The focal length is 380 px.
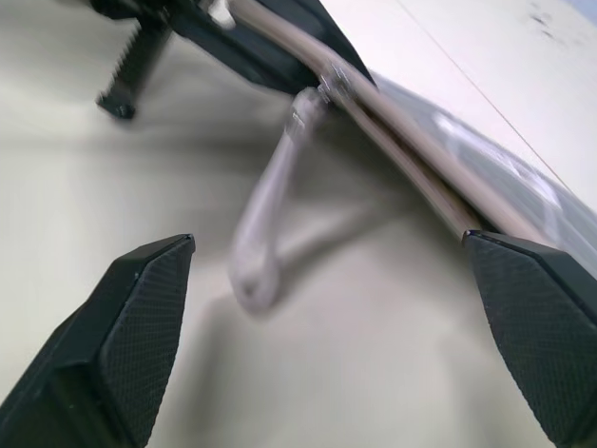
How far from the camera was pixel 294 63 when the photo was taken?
127 mm

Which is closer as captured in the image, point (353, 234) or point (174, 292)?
point (174, 292)

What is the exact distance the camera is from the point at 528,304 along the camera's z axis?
74 mm

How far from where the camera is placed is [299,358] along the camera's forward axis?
11.6 centimetres

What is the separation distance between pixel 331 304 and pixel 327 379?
26 mm

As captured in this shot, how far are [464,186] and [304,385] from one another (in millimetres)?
74

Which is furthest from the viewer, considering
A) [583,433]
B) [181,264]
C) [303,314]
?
[303,314]

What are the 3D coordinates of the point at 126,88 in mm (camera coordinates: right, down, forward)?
(-70, -55, 152)

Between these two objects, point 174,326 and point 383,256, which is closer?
point 174,326

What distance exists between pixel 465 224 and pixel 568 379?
0.192 feet

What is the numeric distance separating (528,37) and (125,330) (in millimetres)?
536

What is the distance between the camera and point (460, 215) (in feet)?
0.379

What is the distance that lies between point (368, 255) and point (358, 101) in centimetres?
6.1

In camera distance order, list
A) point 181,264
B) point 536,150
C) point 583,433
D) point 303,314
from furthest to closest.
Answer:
1. point 536,150
2. point 303,314
3. point 181,264
4. point 583,433

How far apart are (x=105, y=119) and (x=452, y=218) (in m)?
0.137

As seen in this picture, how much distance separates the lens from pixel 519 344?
0.077 meters

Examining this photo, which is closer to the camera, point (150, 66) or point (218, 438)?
point (218, 438)

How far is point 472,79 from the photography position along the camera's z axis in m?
0.317

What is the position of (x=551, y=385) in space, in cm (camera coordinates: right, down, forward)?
(4.6, 2.9, 6.8)

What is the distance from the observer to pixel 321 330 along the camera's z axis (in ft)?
0.409

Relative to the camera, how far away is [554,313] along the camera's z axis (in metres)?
0.067

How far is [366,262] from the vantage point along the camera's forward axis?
0.487ft

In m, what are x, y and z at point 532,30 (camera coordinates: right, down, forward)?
(0.288, -0.237, 0.461)
